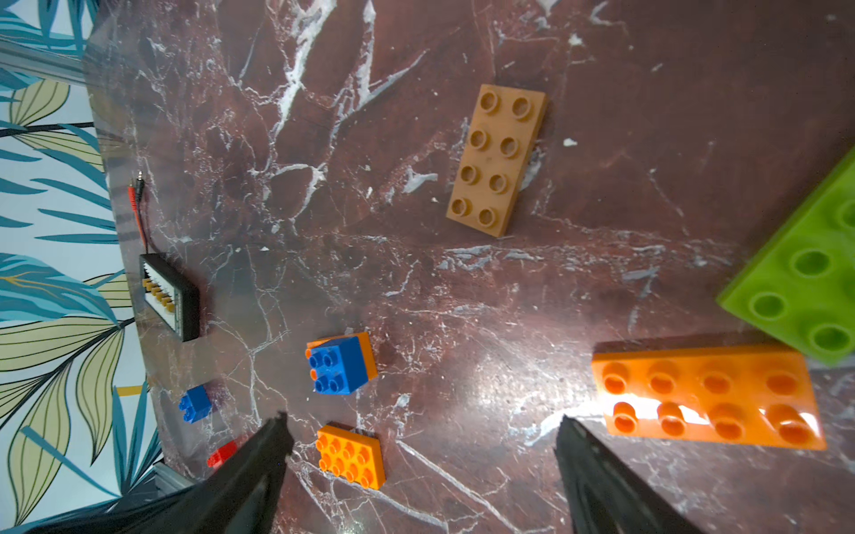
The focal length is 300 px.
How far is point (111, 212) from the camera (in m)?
0.59
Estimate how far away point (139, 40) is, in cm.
39.0
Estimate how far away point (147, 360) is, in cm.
53.5
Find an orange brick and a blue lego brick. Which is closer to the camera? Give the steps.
Orange brick: pixel (722, 394), depth ≈ 11.2 cm
Blue lego brick: pixel (336, 362), depth ≈ 20.2 cm
Depths: 11.2 < 20.2
Answer: orange brick
